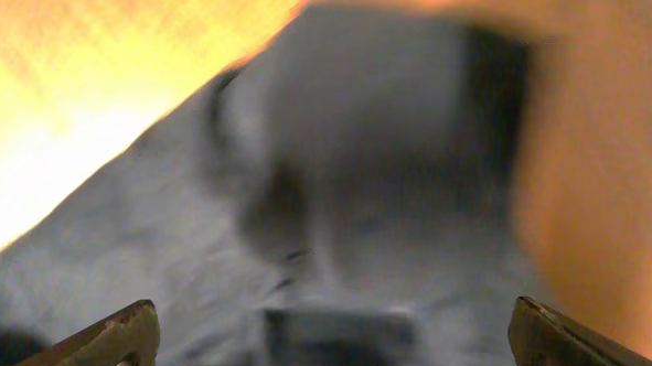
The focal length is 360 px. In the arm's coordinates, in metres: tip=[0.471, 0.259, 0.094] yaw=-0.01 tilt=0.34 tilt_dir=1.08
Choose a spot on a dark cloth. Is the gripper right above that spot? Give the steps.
Dark cloth: at (308, 193)
Where the gripper would land: (300, 235)
Error right in the image ≈ 0.004 m
Error up in the image ≈ 0.023 m
Image right, in the arm's axes = (cos(yaw), sin(yaw)) = (cos(-0.01), sin(-0.01)) = (1.000, -0.010)
Image up, in the arm's axes = (-sin(yaw), cos(yaw)) = (0.010, 1.000)
Move = error right × image right + error up × image up = 0.004 × (1.000, -0.010) + 0.023 × (0.010, 1.000) = (0.004, 0.023) m
Goal = tip + move = (0.471, 0.259) + (0.004, 0.023) = (0.475, 0.282) m
Length of the move = √(0.004² + 0.023²) = 0.023 m
Lined up (within 0.02 m)? 0.023 ≥ 0.02, so no
